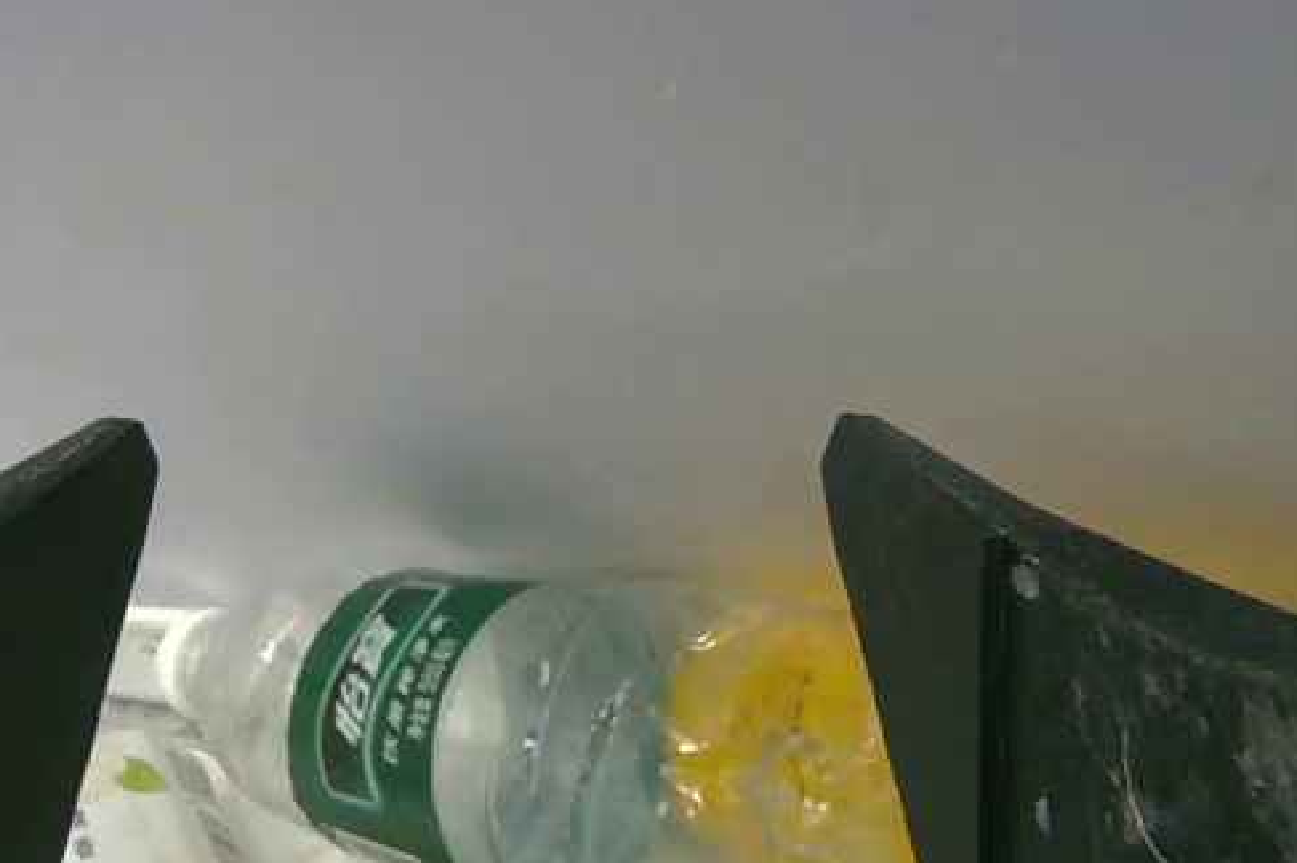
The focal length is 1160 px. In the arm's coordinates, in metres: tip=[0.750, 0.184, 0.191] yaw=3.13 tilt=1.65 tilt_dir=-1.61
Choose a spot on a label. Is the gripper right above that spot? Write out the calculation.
Label: at (390, 643)
Spot straight below the gripper: (686, 740)
Gap right in the picture ≈ -0.056 m
Gap up in the picture ≈ 0.023 m
Picture right, in the arm's axes = (cos(yaw), sin(yaw)) = (cos(3.13), sin(3.13)) = (-1.000, 0.012)
Picture up, in the arm's axes = (-sin(yaw), cos(yaw)) = (-0.012, -1.000)
Move = gap right × picture right + gap up × picture up = -0.056 × (-1.000, 0.012) + 0.023 × (-0.012, -1.000) = (0.056, -0.024) m
Goal = tip + move = (0.750, 0.184) + (0.056, -0.024) = (0.806, 0.160) m
Distance to move = √(0.056² + (-0.024)²) = 0.061 m
Lined up (within 0.02 m)? 0.061 ≥ 0.02, so no
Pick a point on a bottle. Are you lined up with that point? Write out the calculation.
Bottle: at (430, 709)
Spot straight below the gripper: (686, 740)
Gap right in the picture ≈ -0.044 m
Gap up in the picture ≈ 0.005 m
Picture right, in the arm's axes = (cos(yaw), sin(yaw)) = (cos(3.13), sin(3.13)) = (-1.000, 0.012)
Picture up, in the arm's axes = (-sin(yaw), cos(yaw)) = (-0.012, -1.000)
Move = gap right × picture right + gap up × picture up = -0.044 × (-1.000, 0.012) + 0.005 × (-0.012, -1.000) = (0.044, -0.006) m
Goal = tip + move = (0.750, 0.184) + (0.044, -0.006) = (0.794, 0.178) m
Distance to move = √(0.044² + (-0.006)²) = 0.044 m
Lined up (within 0.02 m)? 0.044 ≥ 0.02, so no
